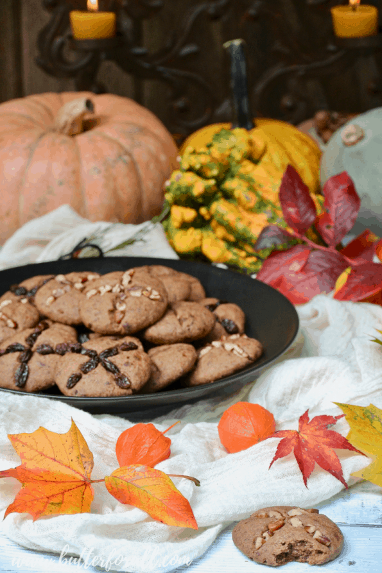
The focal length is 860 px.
(1) Length of the cookie @ x=287, y=536 (longest side)? Tell me briefly.
Solution: Around 6.9 cm, longest side.
(2) narrower than 3.5 cm, the red autumn leaf @ x=314, y=446?
Solution: no
(3) Does the width of the orange physalis pod @ x=143, y=445 exceed 2 cm?
Solution: yes
(4) What is the Euclidean distance between the red autumn leaf @ x=314, y=446 and the orange physalis pod @ x=143, y=445? Tell me briefly.
Solution: approx 11.9 cm
